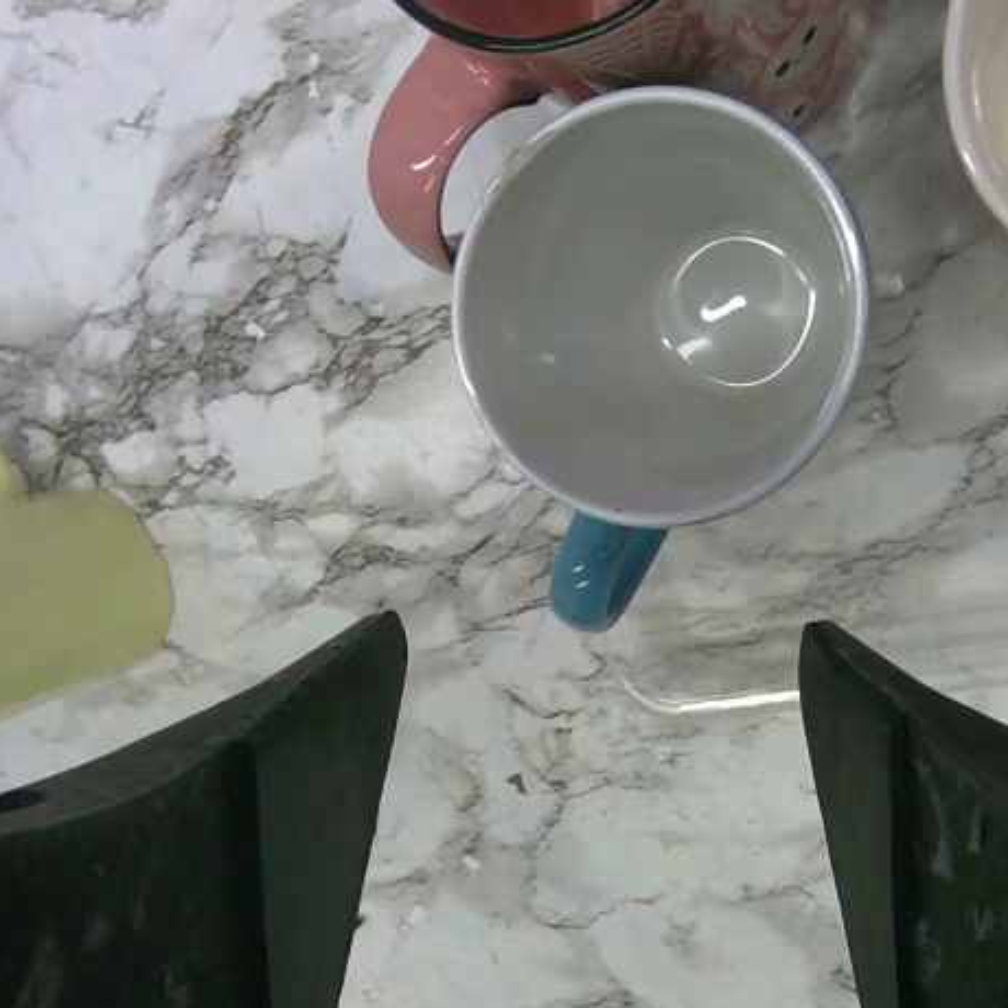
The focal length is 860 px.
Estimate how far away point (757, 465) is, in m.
0.176
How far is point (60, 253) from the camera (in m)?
0.341
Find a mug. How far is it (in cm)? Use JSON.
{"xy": [660, 307], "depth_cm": 26.8}
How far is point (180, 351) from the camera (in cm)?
33.2
